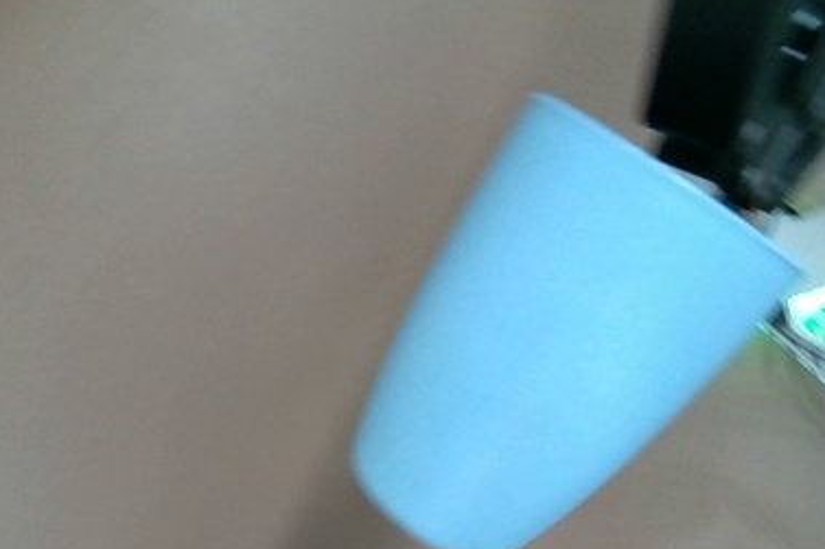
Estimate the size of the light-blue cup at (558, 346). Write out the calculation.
Actual span ≈ 17.1 cm
Edges: (430, 543), (673, 171)
Span in pixels = √((673 - 430)² + (543 - 171)²) = 444 px
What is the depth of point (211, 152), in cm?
69.9
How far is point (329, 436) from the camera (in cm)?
67.5
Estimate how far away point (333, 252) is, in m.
0.725
